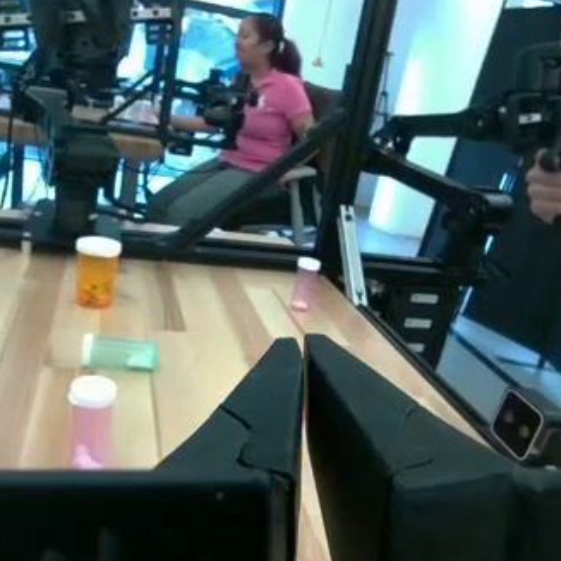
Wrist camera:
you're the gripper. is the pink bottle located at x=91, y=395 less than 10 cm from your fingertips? no
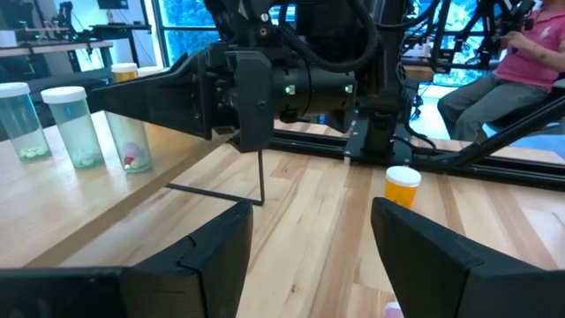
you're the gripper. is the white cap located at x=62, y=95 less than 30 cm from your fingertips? yes
